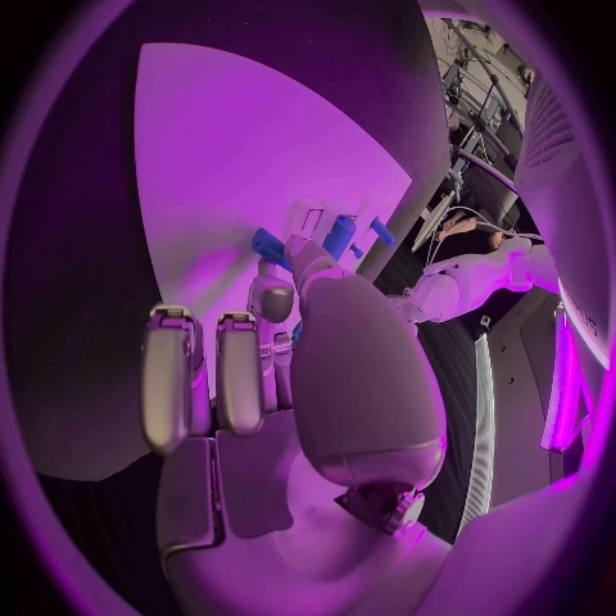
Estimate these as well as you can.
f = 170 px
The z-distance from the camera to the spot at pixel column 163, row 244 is 0.076 m.
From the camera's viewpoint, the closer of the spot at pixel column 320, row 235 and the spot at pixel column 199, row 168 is the spot at pixel column 199, row 168.
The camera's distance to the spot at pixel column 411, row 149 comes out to 0.182 m.
